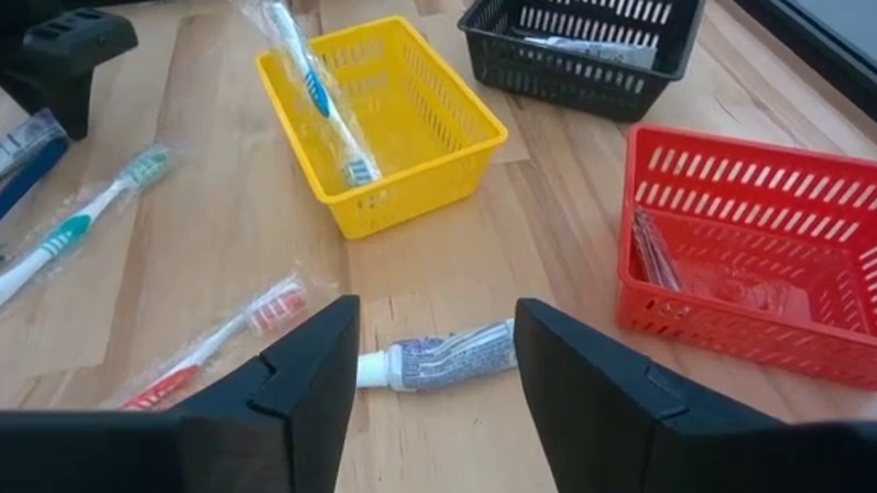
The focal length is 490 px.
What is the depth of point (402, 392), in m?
0.25
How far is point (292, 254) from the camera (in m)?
0.30
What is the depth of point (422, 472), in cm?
22.6
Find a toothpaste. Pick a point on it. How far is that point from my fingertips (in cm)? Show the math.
Where the fingertips would meet: at (448, 314), depth ≈ 10.9 cm
Toothpaste: at (427, 363), depth ≈ 24.0 cm
Forward = object depth - fingertip depth = 24.0 - 10.9 = 13.1 cm
Right of the fingertips ≈ 0.2 cm
Down from the fingertips ≈ 4.6 cm
Total distance = √(forward² + right² + down²) = √(13.1² + 0.2² + 4.6²) = 13.9 cm
